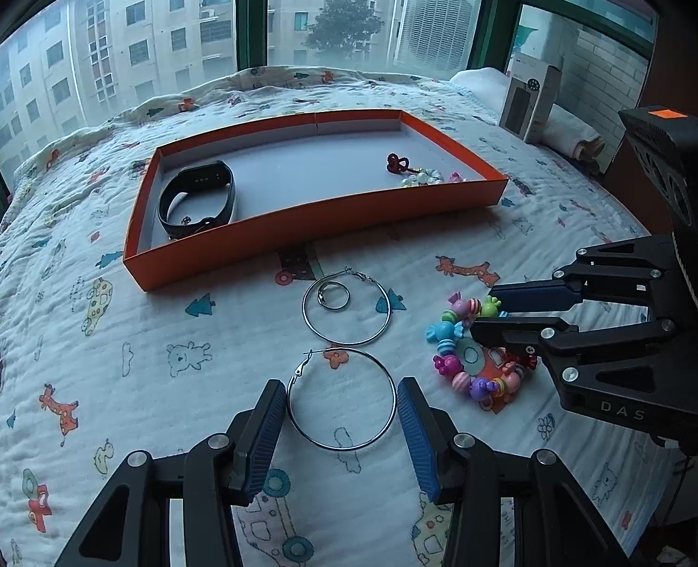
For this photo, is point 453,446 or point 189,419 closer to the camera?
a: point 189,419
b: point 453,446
b: point 453,446
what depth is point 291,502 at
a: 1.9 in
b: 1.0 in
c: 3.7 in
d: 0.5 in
c: 3.7 in
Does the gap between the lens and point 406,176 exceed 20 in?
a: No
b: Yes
a: No
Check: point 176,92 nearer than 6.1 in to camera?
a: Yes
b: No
b: No
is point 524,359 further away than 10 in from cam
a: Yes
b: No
b: No
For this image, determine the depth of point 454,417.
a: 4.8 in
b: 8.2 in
a: 4.8 in
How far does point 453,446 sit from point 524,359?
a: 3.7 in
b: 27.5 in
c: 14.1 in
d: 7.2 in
a: 3.7 in
